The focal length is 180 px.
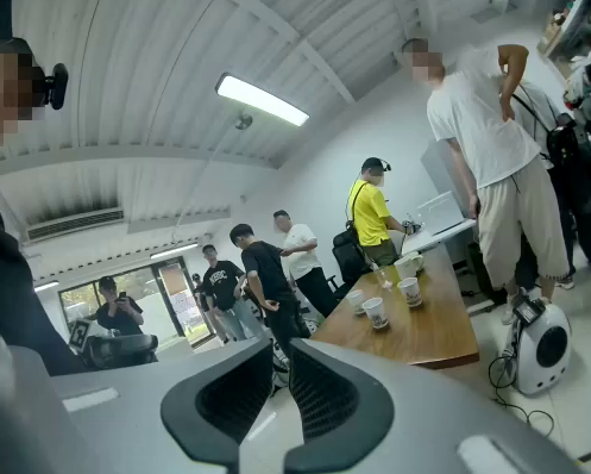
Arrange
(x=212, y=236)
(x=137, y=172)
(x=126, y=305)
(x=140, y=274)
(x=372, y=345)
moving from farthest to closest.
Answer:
(x=212, y=236) > (x=140, y=274) > (x=137, y=172) > (x=126, y=305) > (x=372, y=345)

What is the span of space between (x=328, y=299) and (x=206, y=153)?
2460mm

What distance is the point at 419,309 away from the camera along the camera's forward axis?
53.0 centimetres

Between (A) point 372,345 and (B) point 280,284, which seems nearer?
(A) point 372,345

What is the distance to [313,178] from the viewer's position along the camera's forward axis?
2.915 meters

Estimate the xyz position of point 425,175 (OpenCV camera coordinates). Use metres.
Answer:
(1.628, -0.781, 1.970)

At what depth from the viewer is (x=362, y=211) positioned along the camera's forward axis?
5.717 feet

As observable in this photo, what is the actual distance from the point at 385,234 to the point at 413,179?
993mm

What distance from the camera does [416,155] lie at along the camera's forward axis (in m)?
1.987

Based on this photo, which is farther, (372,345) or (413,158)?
(413,158)

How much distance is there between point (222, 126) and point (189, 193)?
1.467 meters

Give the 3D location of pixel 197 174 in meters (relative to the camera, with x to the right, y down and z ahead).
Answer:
(-1.546, -1.030, 2.572)

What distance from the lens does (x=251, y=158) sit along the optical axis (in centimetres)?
284.7

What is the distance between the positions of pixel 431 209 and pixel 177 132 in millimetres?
2646

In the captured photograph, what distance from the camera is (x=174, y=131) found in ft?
5.385

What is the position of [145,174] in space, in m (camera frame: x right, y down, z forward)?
(-2.000, -0.890, 1.902)

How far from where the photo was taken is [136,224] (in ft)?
8.404

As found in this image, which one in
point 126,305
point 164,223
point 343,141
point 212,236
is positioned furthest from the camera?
point 212,236

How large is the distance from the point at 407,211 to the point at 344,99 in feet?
6.224

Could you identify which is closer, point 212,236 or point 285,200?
point 285,200

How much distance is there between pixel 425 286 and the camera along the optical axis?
655 millimetres

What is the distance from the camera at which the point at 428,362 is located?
301 mm

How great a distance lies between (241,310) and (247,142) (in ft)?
7.963
